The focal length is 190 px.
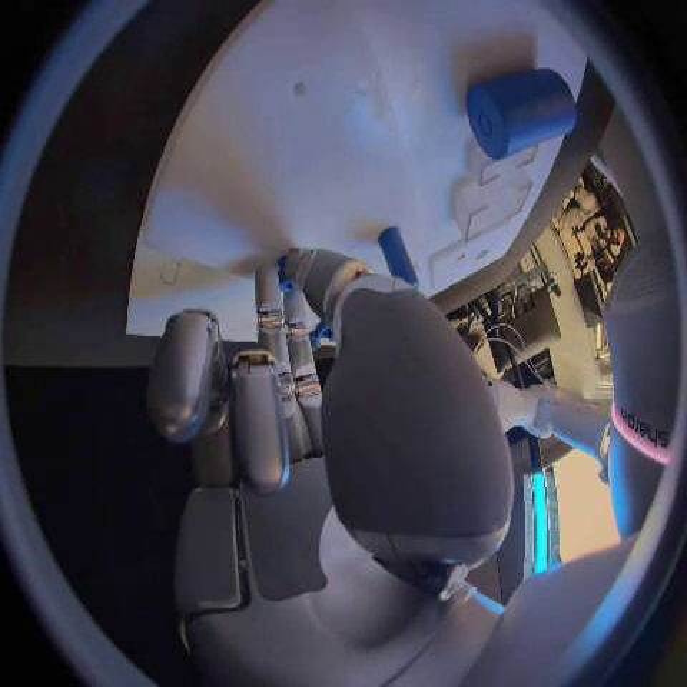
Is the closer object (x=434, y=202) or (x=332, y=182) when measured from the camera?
(x=332, y=182)

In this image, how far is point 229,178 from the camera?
2.48 inches

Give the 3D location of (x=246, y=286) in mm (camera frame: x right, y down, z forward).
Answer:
(-70, -34, 136)

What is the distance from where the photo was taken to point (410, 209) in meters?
0.12

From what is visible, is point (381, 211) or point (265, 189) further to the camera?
point (381, 211)

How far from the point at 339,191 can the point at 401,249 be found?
0.05m

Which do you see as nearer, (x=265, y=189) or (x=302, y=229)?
(x=265, y=189)

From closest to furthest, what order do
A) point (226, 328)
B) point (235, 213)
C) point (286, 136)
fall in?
point (286, 136) < point (235, 213) < point (226, 328)

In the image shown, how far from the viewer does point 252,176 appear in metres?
0.07

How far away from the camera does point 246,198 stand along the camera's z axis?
7.5cm

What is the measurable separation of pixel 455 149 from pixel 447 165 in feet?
0.04

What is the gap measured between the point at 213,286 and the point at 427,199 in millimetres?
160

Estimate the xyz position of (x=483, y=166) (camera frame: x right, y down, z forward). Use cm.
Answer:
(9.8, -9.6, 8.8)

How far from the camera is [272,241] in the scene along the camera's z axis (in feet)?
0.35

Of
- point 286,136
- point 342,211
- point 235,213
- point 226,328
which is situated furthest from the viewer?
point 226,328

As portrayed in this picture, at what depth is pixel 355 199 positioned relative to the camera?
99 mm

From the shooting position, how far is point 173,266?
87mm

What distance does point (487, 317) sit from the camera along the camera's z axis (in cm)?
69.0

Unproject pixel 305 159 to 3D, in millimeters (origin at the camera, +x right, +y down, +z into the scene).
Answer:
(-15, -65, 70)

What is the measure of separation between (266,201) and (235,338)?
163 millimetres

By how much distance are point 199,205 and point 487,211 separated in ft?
0.63

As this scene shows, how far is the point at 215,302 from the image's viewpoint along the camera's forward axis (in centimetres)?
13.7

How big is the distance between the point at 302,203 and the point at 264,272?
0.05m
